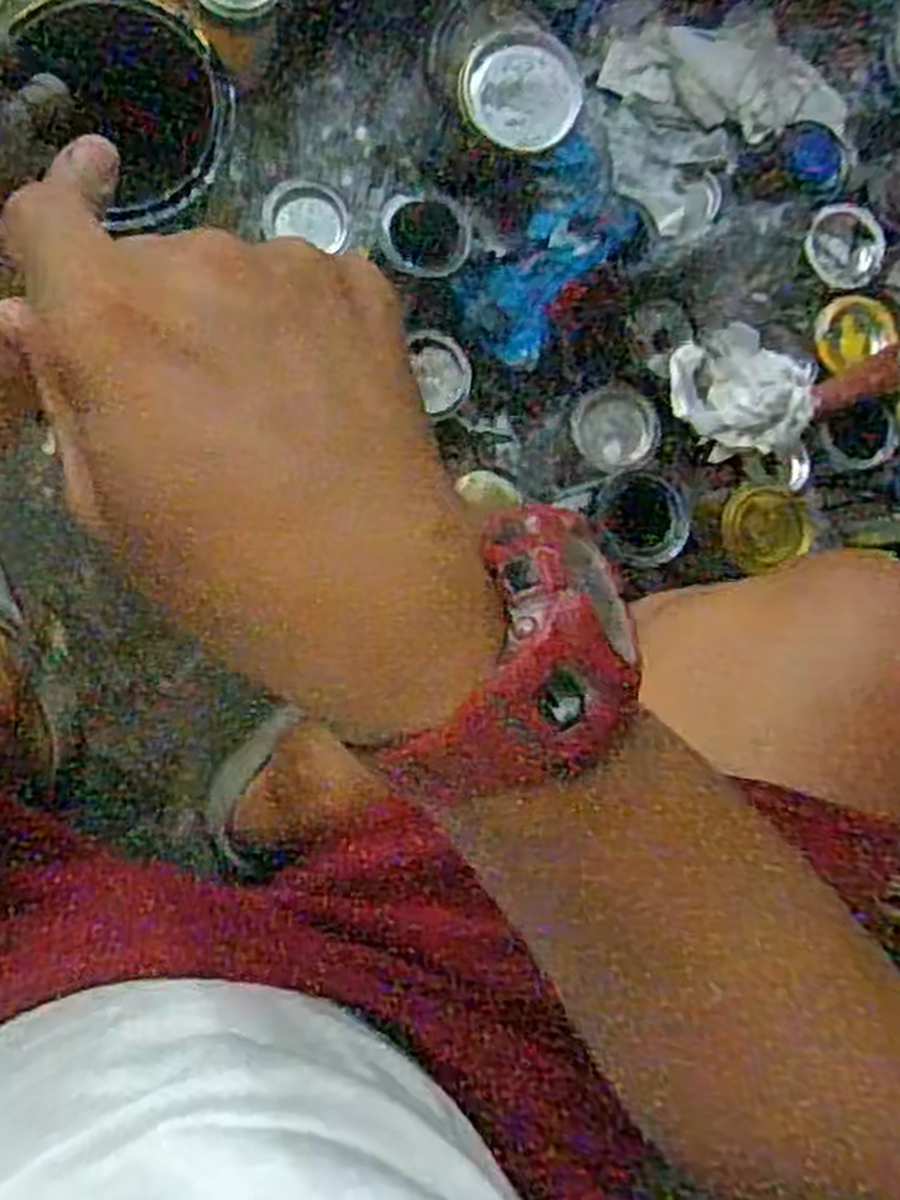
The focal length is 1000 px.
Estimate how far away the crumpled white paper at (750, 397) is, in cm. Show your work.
Endpoints: (669, 389), (815, 389)
Physical size ~ 12.1 cm
Size in pixels = 815 - 669 = 146 px
Depth = focal length * physical size / size in pixels = 1000 * 12.1 / 146 = 82.9 cm
